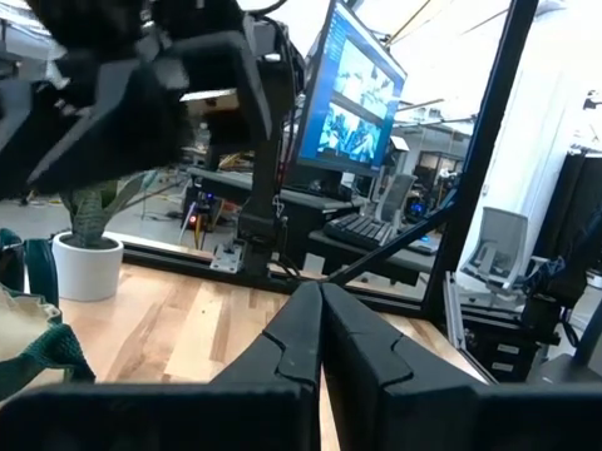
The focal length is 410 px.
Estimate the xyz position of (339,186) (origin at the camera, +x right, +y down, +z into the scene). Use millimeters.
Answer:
(130, -136, 1413)

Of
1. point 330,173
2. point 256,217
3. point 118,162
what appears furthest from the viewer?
point 330,173

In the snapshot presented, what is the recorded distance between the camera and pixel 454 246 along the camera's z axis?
825 millimetres

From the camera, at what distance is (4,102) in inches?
8.95

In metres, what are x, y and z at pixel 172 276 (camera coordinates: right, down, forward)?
(-0.233, 0.092, 0.723)

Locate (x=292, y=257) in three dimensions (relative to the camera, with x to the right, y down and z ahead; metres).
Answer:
(-0.024, 0.089, 1.126)

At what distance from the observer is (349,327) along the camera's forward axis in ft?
0.257

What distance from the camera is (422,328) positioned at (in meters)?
0.781

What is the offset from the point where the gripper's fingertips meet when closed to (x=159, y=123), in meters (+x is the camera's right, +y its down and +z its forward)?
(-0.081, -0.075, 0.104)

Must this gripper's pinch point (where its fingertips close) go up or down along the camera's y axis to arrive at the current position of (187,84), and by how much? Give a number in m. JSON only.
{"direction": "up", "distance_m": 0.097}

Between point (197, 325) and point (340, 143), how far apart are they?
89.7 centimetres

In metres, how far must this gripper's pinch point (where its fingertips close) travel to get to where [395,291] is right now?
0.841

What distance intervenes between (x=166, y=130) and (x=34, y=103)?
3.02 inches

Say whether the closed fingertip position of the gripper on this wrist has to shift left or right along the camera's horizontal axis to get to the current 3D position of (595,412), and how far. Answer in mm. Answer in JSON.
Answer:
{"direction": "right", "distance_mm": 21}

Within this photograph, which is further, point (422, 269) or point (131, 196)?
point (422, 269)

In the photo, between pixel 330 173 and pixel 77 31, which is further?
pixel 330 173

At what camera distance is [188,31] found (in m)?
0.274

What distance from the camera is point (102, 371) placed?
1.363ft

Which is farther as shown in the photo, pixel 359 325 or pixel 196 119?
pixel 196 119

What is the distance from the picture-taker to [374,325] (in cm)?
7.9

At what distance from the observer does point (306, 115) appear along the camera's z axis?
1077 millimetres

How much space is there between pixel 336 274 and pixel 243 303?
214 millimetres

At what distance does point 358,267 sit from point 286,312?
2.426 feet

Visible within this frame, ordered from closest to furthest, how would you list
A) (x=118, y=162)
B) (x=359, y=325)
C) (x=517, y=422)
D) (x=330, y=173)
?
(x=517, y=422), (x=359, y=325), (x=118, y=162), (x=330, y=173)

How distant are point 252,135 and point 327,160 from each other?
3.488 ft

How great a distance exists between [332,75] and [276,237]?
0.588m

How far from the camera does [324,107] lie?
1149 mm
